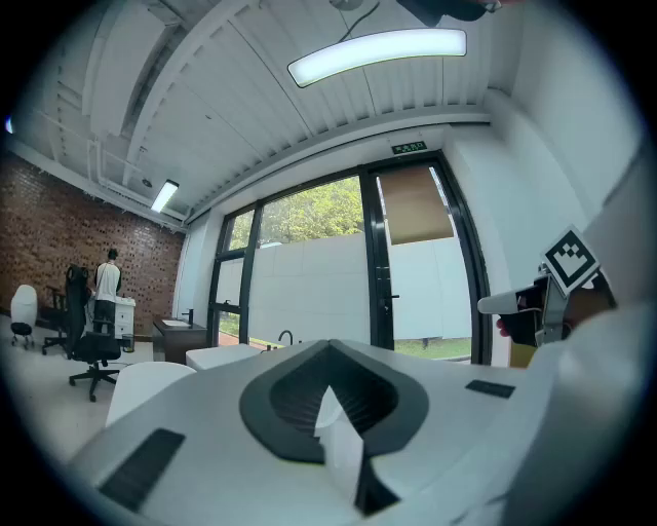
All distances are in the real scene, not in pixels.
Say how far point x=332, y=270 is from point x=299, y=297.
I'd say 0.57 meters.
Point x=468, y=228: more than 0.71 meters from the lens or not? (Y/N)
Y
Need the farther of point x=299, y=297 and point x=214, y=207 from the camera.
point x=214, y=207
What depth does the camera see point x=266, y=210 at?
Depth: 2.76 meters.
